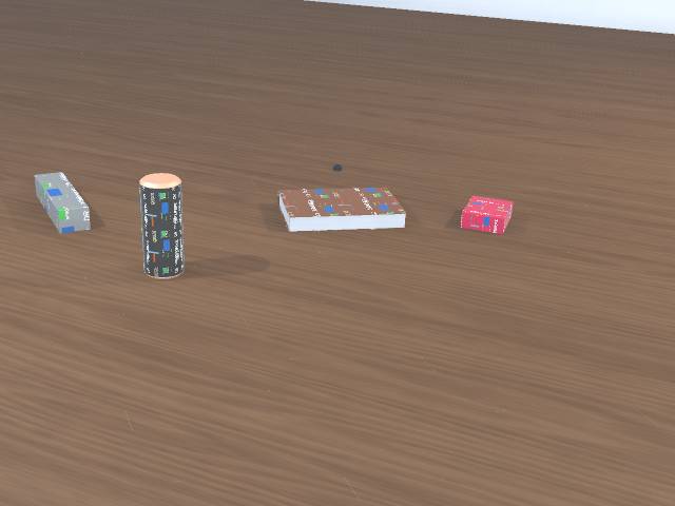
<question>What is the true 3D distance from the book at (341,209) to point (606,109)? Tell me briefly.</question>
<answer>Straight line: 1.16 metres.</answer>
<question>Looking at this photo, is the book at (341,209) farther from the camera than the can at (161,226)? Answer yes or no.</question>
<answer>yes</answer>
<question>what is distance between the box at (62,202) and the can at (161,226)
Tell me briefly.</question>
<answer>About 0.26 metres.</answer>
